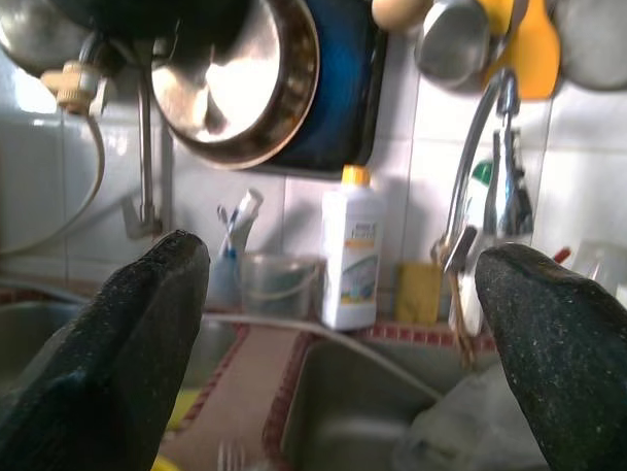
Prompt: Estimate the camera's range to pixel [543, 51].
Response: 55.8 cm

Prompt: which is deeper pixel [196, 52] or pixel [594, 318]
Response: pixel [196, 52]

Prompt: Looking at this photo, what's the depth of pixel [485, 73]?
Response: 58.2 cm

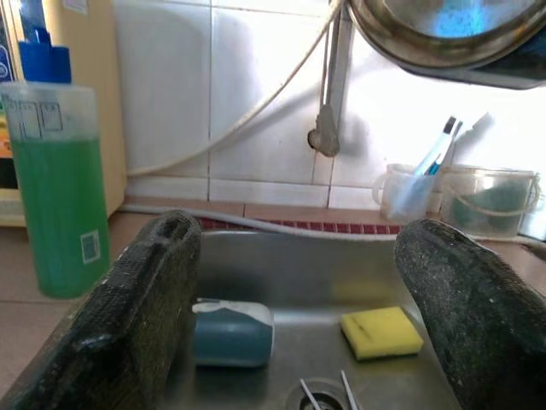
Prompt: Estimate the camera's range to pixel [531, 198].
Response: 48.4 cm

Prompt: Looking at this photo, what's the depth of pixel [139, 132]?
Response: 49.5 cm

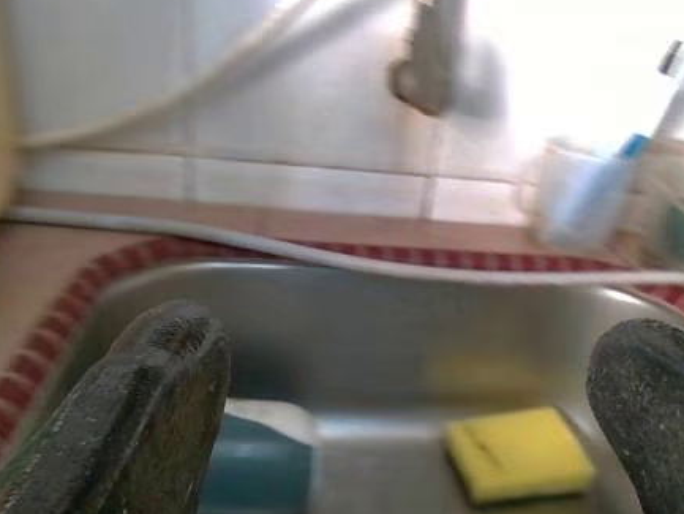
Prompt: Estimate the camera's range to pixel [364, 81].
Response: 48.0 cm

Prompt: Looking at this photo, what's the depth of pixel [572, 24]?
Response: 47.7 cm

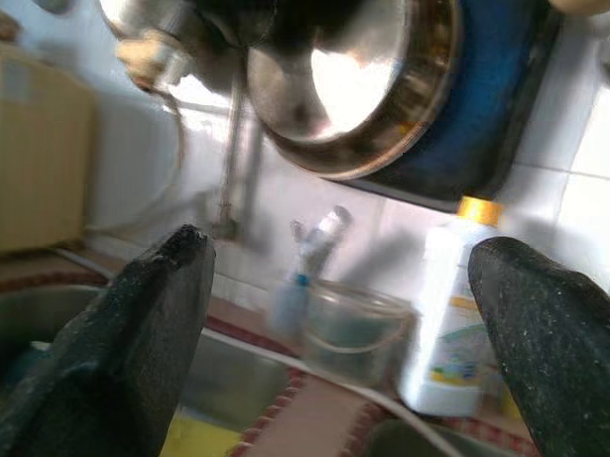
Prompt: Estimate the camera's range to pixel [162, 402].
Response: 6.9 cm

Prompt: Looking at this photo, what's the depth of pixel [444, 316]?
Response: 39.1 cm

